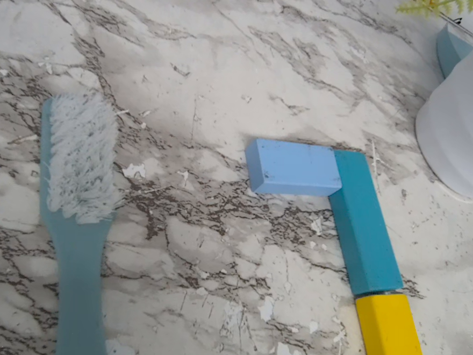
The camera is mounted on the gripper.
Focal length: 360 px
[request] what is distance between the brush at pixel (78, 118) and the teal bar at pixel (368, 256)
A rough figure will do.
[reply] The distance is about 18 centimeters.
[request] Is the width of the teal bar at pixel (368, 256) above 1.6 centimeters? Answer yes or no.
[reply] yes
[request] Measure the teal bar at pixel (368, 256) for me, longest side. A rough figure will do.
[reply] close to 9 centimeters
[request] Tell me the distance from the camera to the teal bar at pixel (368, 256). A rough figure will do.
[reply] Looks like 22 centimeters.
